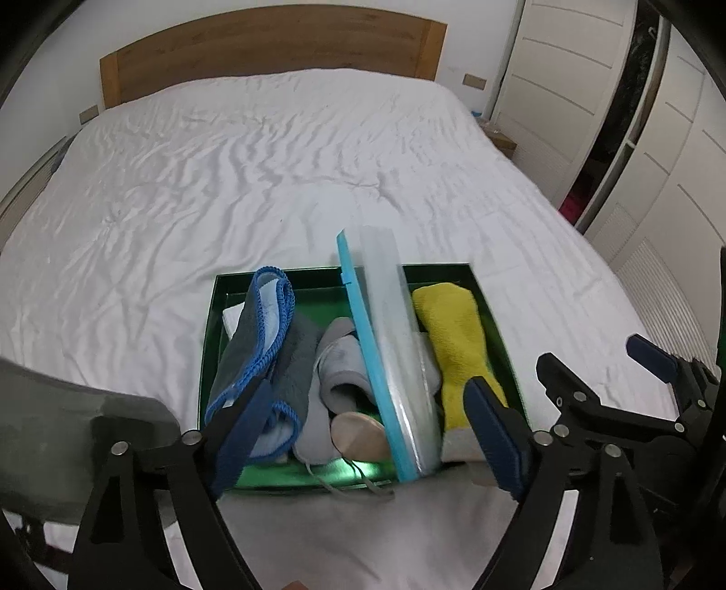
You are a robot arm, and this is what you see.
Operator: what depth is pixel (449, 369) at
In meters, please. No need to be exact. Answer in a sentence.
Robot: It's about 0.24 m away.
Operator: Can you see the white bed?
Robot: Yes.
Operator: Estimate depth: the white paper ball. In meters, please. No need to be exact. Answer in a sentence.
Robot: I can't see the white paper ball here.
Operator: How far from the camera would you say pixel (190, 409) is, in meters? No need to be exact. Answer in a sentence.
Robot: The camera is 0.22 m from pixel (190, 409).
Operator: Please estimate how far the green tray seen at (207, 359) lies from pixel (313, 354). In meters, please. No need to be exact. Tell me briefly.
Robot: Just about 0.11 m.
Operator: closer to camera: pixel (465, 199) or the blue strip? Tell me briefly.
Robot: The blue strip.
